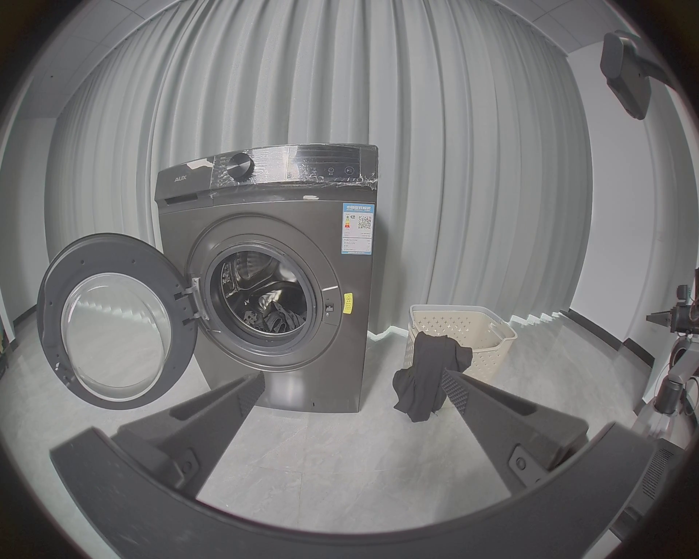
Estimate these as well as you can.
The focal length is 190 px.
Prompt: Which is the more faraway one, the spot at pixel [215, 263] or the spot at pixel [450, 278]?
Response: spot at pixel [450, 278]

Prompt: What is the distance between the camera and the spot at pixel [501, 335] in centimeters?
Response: 61.1

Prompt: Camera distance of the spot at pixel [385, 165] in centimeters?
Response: 83.7

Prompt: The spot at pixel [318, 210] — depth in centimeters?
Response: 38.8

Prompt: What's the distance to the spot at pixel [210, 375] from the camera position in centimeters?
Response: 55.9

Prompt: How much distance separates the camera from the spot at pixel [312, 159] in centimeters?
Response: 35.2

